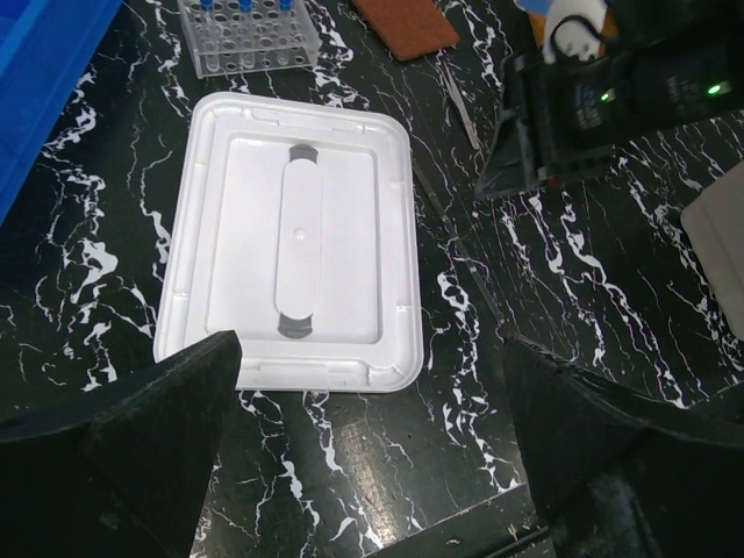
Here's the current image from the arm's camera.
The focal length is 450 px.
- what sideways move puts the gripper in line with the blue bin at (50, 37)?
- left 28.0 cm
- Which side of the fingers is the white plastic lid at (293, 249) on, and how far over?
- left 7.3 cm
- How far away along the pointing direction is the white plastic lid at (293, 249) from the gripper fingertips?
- 21.3 cm
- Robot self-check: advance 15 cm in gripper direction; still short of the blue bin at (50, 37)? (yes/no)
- yes
